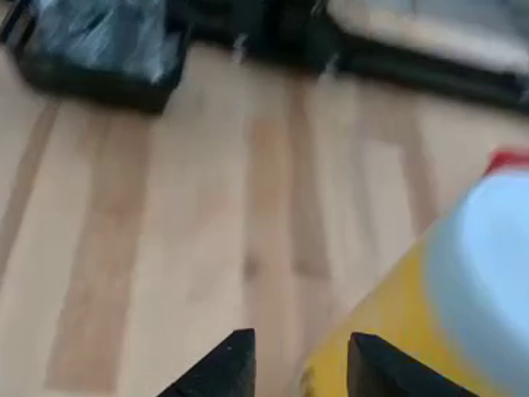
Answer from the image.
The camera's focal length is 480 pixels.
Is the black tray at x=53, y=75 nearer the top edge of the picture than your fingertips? yes
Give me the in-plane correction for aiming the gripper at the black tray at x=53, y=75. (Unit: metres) left 0.191, up 0.066
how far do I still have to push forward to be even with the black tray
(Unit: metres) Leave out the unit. 0.352
